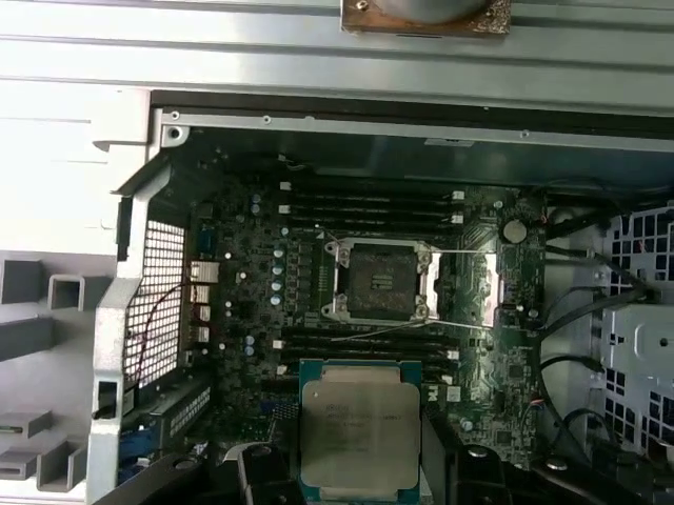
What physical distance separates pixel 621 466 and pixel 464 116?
0.906 feet

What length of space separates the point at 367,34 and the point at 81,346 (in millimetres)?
399

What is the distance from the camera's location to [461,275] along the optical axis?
0.367m

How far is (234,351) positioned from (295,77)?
10.32 inches

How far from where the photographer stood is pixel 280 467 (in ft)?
0.327

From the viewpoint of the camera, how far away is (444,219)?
1.192 ft

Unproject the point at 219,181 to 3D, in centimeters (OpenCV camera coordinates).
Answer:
(-9.6, -6.3, 34.8)

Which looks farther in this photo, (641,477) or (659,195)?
(659,195)

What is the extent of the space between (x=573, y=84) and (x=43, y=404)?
1.910 ft

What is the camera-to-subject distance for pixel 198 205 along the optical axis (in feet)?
1.148

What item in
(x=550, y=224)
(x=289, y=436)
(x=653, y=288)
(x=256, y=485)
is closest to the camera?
(x=256, y=485)

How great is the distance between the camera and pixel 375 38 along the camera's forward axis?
398mm

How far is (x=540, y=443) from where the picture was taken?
367mm

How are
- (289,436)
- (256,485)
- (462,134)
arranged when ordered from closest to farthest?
(256,485) < (289,436) < (462,134)

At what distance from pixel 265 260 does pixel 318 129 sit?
171 mm

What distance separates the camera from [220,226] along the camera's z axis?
37.1 cm

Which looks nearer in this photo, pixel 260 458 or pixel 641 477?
pixel 260 458

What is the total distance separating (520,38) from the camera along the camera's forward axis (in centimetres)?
39.6

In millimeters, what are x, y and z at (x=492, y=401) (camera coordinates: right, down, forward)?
(138, 127, 365)

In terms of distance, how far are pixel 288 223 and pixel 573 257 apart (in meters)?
0.262

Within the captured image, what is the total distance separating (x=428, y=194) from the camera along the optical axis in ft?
1.201

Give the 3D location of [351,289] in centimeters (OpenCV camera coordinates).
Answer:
(1.4, 2.9, 36.6)

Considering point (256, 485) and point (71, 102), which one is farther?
point (71, 102)
